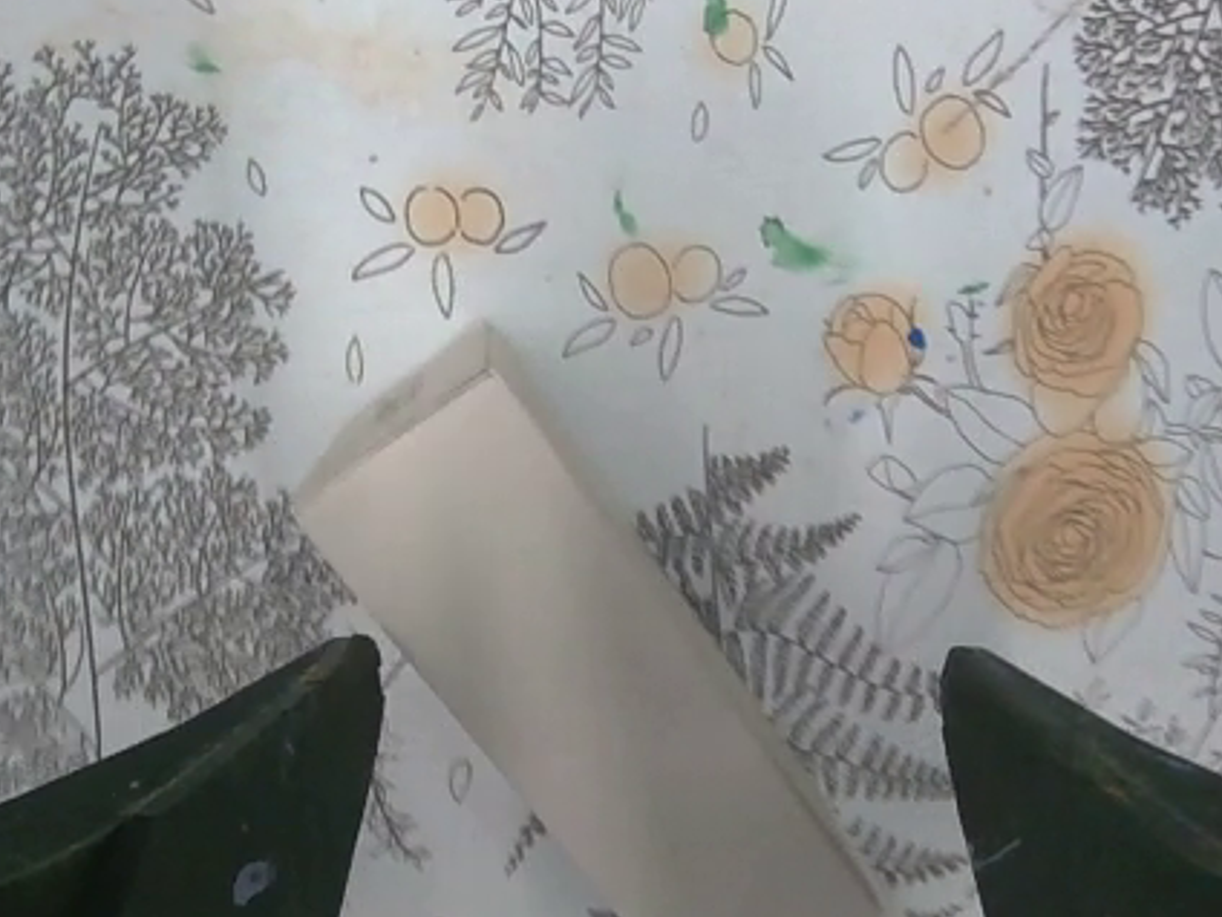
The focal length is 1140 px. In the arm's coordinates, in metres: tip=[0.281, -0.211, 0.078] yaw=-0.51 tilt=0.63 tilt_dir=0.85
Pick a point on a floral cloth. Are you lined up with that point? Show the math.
Floral cloth: pixel (1047, 249)
Going straight down, the gripper lands at: (653, 658)
Gap right in the image: about 0.080 m
Gap up in the image: about 0.053 m
Image right, in the arm's axes = (cos(yaw), sin(yaw)) = (cos(-0.51), sin(-0.51)) = (0.873, -0.488)
Image up, in the arm's axes = (-sin(yaw), cos(yaw)) = (0.488, 0.873)
Move = gap right * image right + gap up * image up = 0.080 * (0.873, -0.488) + 0.053 * (0.488, 0.873) = (0.096, 0.007) m
Goal = tip + move = (0.281, -0.211) + (0.096, 0.007) = (0.377, -0.204) m
Length of the move = sqrt(0.096^2 + 0.007^2) = 0.096 m
Lined up (within 0.02 m)? 0.096 >= 0.02, so no
